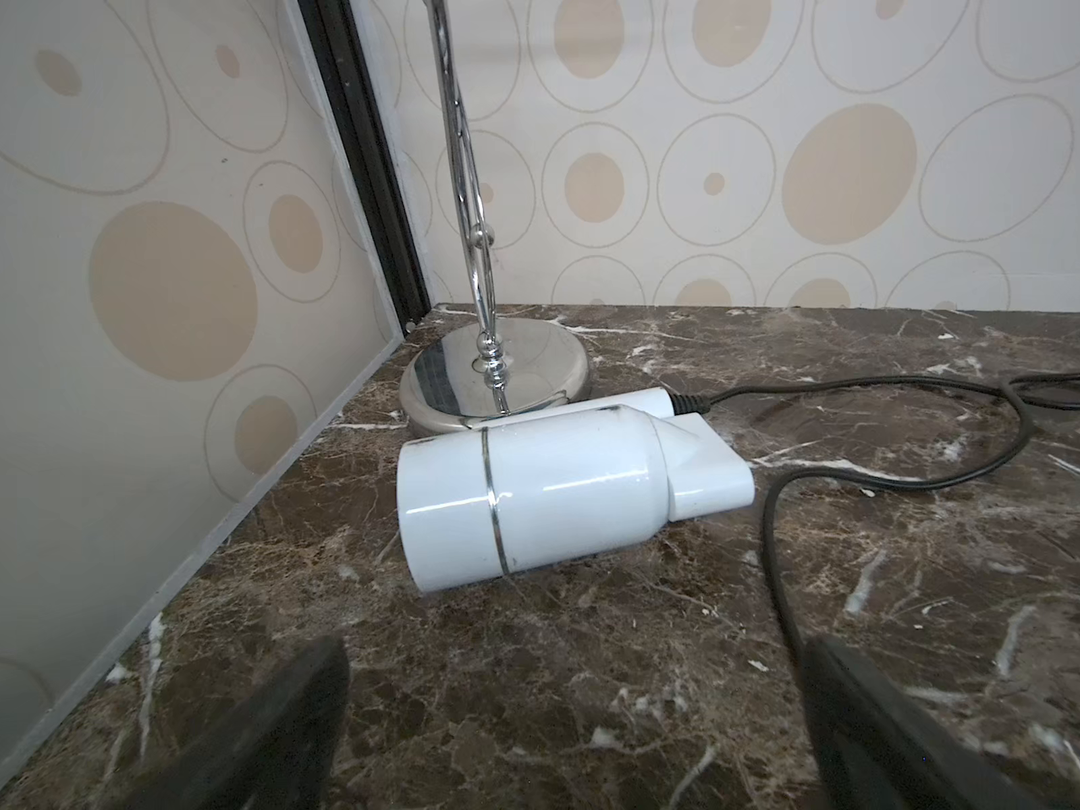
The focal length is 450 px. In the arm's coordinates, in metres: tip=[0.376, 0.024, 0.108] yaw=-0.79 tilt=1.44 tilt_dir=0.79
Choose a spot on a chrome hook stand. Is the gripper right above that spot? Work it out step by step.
Chrome hook stand: pixel (493, 379)
Spot straight below the gripper: below the picture
Error right in the picture ≈ -0.064 m
Error up in the picture ≈ 0.237 m
Picture right, in the arm's axes = (cos(yaw), sin(yaw)) = (cos(-0.79), sin(-0.79)) = (0.704, -0.710)
Picture up, in the arm's axes = (-sin(yaw), cos(yaw)) = (0.710, 0.704)
Move = error right × picture right + error up × picture up = -0.064 × (0.704, -0.710) + 0.237 × (0.710, 0.704) = (0.123, 0.212) m
Goal = tip + move = (0.376, 0.024) + (0.123, 0.212) = (0.499, 0.236) m
Length of the move = √(0.123² + 0.212²) = 0.245 m
Lined up (within 0.02 m)? 0.245 ≥ 0.02, so no
